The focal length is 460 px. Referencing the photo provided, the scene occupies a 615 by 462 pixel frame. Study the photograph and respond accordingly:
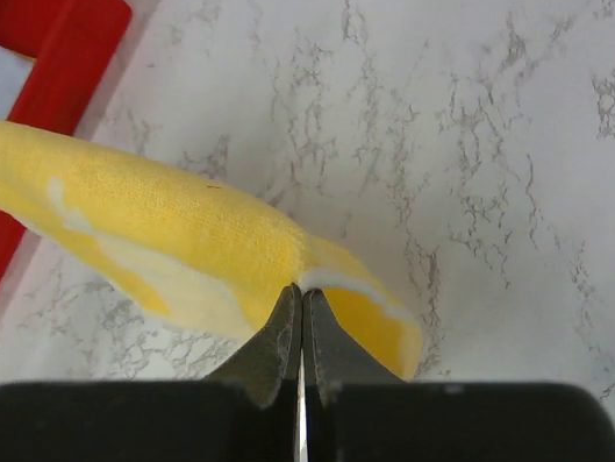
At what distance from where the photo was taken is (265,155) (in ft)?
1.368

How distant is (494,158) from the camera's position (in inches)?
13.25

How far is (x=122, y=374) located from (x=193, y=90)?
0.949 ft

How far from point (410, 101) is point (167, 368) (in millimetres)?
310

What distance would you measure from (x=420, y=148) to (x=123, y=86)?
351mm

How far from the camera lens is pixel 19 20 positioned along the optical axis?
0.629 metres

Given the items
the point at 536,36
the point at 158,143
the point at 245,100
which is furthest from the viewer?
the point at 158,143

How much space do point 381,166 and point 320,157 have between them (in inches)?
2.21

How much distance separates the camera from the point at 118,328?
434 millimetres

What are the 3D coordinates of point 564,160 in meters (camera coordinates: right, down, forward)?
(0.181, -0.050, 0.317)

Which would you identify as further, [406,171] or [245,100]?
[245,100]

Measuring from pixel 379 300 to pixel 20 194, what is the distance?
0.653ft

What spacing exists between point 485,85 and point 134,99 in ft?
1.199

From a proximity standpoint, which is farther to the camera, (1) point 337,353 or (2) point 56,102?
(2) point 56,102

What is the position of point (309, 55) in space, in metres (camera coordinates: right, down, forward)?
(0.002, -0.164, 0.426)

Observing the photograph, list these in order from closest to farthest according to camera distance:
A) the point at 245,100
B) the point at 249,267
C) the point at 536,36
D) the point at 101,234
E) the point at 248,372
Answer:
the point at 248,372
the point at 249,267
the point at 101,234
the point at 536,36
the point at 245,100

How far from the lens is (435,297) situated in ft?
1.076

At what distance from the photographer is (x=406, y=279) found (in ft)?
1.113

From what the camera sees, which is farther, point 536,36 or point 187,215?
point 536,36

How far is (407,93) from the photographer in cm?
37.8

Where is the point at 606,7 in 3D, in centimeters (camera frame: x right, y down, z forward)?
(22.1, -16.5, 33.3)

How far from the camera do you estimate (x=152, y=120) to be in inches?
19.11

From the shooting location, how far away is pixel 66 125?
1.691 ft
